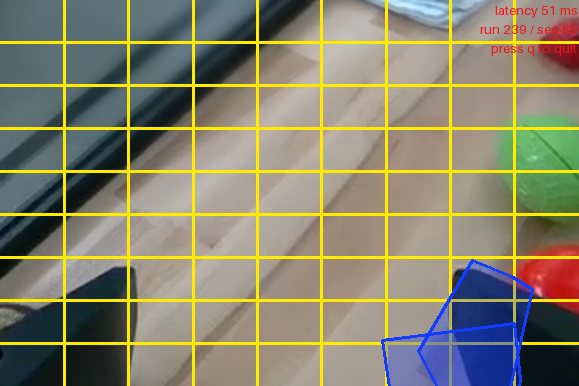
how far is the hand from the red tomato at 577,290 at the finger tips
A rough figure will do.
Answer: My estimate: 192 mm.
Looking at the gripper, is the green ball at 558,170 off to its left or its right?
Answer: Right, no doubt.
